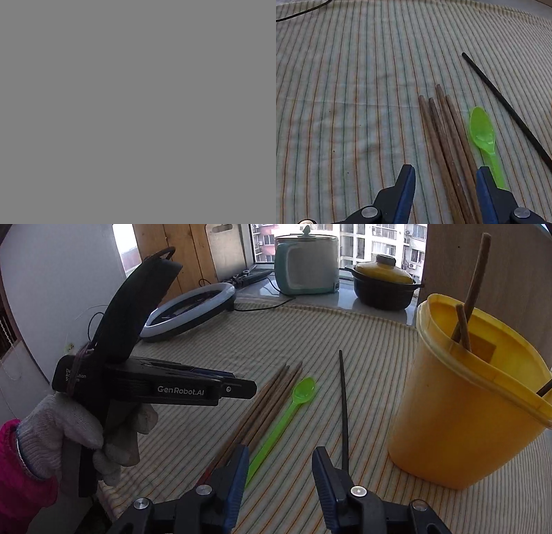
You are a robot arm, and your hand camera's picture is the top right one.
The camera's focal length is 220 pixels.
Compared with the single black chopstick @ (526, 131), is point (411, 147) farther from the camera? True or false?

false

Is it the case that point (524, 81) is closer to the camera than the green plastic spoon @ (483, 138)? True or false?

false

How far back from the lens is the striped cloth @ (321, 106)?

17.0 centimeters

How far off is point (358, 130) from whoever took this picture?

16.5 centimeters

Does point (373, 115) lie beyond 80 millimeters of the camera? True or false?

true

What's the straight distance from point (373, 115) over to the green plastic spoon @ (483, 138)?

9.5 centimeters

